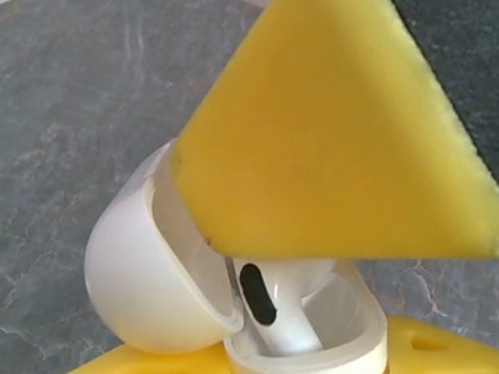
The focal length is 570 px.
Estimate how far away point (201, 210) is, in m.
0.070
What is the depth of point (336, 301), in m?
0.074
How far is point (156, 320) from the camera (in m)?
0.062
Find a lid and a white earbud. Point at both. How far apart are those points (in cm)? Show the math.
Lid: at (159, 288), depth ≈ 6.1 cm
White earbud: at (275, 288), depth ≈ 7.2 cm
Offset across the image ≈ 1.2 cm
Depth offset = 7.2 - 6.1 = 1.1 cm
Straight-line distance = √(offset across the image² + depth offset²) = √(1.2² + 1.1²) = 1.6 cm
